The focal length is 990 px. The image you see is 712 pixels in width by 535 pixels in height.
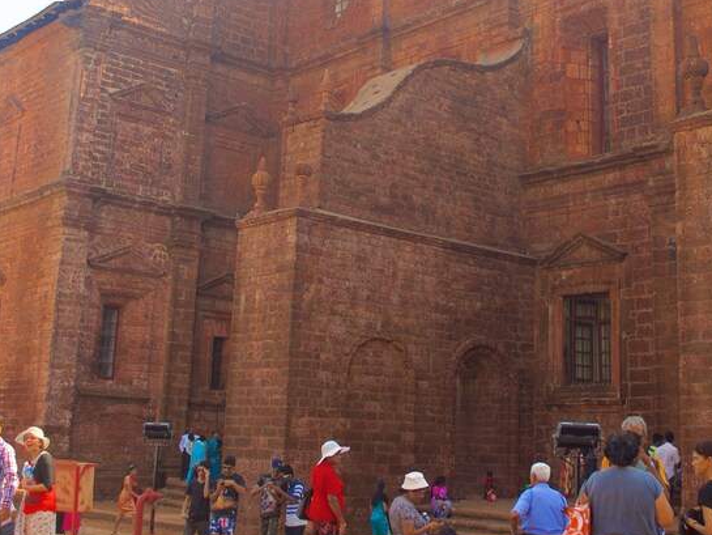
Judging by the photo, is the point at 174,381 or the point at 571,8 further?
the point at 174,381

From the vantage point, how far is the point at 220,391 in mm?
22197

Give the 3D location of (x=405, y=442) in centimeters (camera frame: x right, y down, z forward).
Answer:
(81, 282, 1599)

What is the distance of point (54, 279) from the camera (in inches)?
811

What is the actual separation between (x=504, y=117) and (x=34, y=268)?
1053cm

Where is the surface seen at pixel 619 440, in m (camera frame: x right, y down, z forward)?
(1.55, 1.01, 5.76)

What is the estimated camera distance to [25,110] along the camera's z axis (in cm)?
2320

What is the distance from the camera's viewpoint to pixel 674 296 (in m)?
15.2

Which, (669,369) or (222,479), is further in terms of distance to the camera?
(669,369)

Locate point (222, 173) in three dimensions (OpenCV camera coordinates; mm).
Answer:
(-3122, -2217, 23344)

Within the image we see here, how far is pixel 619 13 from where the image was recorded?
56.4 ft

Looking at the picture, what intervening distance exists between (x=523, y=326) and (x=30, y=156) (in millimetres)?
11965

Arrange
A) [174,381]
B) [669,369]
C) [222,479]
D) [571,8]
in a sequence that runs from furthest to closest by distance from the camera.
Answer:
[174,381], [571,8], [669,369], [222,479]

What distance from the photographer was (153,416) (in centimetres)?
2113

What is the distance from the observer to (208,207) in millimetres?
22801

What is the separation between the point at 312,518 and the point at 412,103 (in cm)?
880

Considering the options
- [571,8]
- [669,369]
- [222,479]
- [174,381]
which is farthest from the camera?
[174,381]

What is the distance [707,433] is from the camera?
10.4 meters

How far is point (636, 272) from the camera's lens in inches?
636

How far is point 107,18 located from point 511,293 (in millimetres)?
10711

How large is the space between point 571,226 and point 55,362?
10585 millimetres

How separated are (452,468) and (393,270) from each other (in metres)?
3.54

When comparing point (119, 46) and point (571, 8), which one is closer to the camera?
point (571, 8)
